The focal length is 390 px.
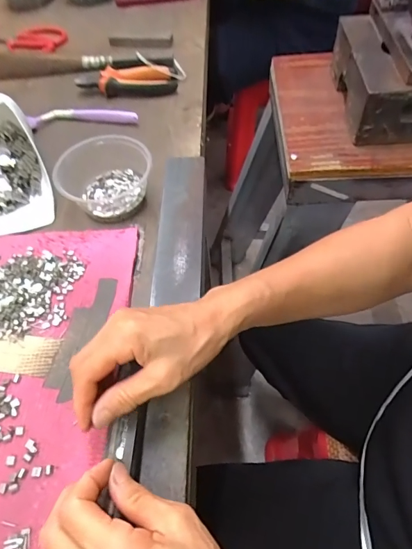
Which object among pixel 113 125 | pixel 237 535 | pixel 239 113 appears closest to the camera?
pixel 237 535

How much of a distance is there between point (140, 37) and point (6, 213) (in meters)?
0.43

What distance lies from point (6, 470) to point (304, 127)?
55.6cm

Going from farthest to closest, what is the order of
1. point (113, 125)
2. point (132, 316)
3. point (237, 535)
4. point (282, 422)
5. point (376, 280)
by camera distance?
point (282, 422)
point (113, 125)
point (237, 535)
point (376, 280)
point (132, 316)

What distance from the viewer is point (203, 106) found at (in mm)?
580

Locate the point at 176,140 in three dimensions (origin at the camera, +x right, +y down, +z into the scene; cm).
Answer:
(-4.0, -18.1, 53.3)

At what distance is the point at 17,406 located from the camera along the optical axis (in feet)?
1.08

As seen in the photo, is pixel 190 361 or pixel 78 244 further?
pixel 78 244

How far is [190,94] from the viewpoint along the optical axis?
0.59m

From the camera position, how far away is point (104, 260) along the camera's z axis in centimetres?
41.0

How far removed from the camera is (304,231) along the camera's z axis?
0.63 meters

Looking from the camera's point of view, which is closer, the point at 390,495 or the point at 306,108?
the point at 390,495

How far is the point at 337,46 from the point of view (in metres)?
0.62

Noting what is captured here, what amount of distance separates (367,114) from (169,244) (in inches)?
12.55

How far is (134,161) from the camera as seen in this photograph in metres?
0.47

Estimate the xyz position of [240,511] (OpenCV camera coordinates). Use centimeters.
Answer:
(3.7, 25.5, 42.5)

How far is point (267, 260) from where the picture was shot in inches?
26.33

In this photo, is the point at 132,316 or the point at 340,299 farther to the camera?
the point at 340,299

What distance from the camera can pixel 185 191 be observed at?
1.505 feet

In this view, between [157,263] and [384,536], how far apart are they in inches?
13.06

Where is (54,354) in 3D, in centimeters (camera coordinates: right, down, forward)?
(-13.7, 7.2, 35.6)

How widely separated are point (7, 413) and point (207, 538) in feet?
0.64
